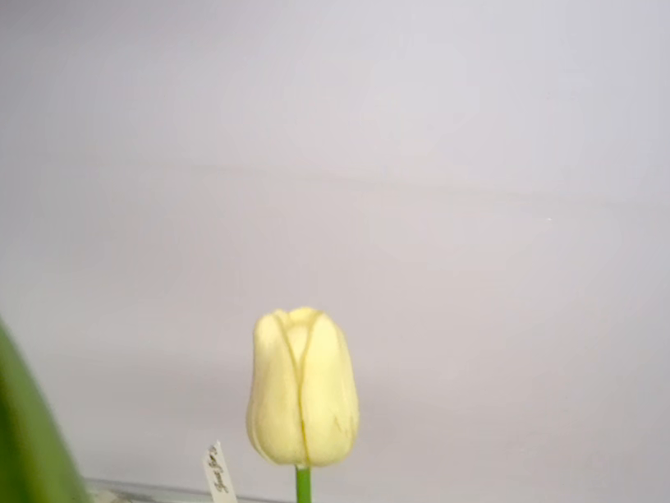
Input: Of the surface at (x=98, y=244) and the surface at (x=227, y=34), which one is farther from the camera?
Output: the surface at (x=98, y=244)
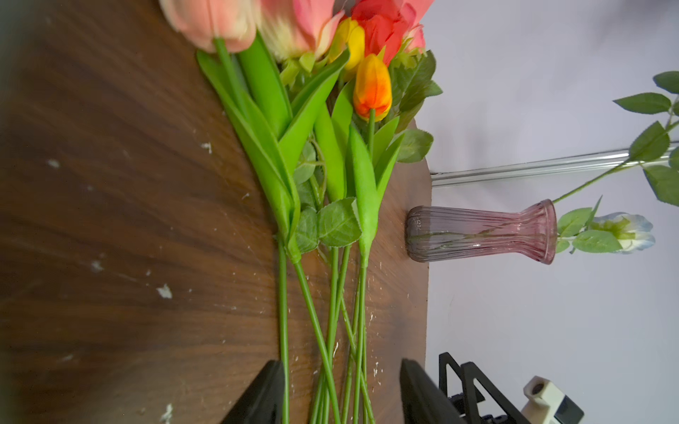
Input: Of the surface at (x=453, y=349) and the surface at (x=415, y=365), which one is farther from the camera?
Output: the surface at (x=453, y=349)
